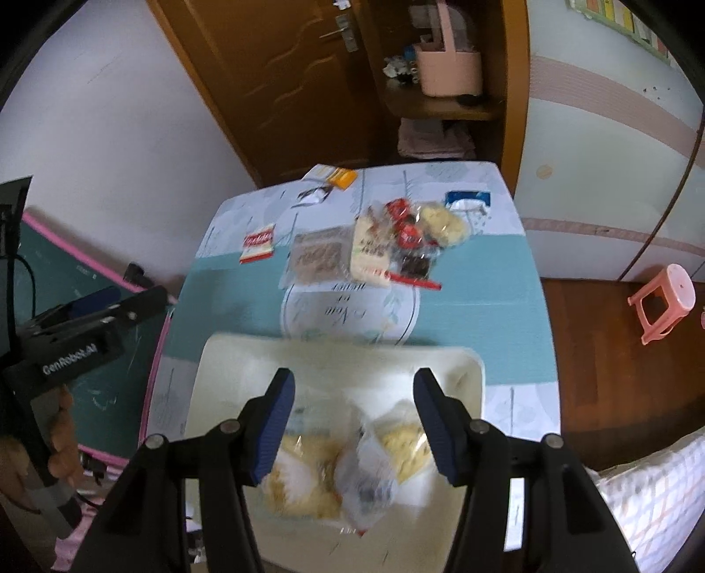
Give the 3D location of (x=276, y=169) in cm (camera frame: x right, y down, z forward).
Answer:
(-46.4, -79.8, 142.3)

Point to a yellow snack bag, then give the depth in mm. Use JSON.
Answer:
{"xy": [304, 476], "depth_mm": 242}

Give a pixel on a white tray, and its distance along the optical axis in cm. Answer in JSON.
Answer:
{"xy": [229, 375], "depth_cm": 33.4}

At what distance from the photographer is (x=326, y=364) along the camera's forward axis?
1.016 ft

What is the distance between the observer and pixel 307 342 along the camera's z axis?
28.1cm

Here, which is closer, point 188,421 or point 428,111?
point 188,421

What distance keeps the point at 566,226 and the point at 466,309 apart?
0.74 m

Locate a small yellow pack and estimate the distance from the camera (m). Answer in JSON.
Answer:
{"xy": [407, 450], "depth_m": 0.244}

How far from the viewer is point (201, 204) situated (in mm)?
1115

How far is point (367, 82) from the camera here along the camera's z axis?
0.90 m

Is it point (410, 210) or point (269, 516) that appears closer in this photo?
point (269, 516)

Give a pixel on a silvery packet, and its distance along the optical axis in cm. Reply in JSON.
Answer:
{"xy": [365, 481], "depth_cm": 20.4}

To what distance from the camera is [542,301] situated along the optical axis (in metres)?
0.31

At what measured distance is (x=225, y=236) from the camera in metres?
0.54

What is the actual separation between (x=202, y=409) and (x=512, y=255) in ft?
1.57

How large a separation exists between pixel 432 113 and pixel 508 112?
20.1 centimetres

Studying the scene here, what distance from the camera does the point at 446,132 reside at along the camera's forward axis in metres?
0.83

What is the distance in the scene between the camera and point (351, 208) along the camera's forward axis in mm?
472

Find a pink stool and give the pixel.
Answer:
(662,300)

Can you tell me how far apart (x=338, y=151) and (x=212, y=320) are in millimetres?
1206

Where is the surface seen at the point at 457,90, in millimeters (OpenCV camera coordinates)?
(284, -586, 526)

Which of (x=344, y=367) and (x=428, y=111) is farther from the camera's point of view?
(x=428, y=111)
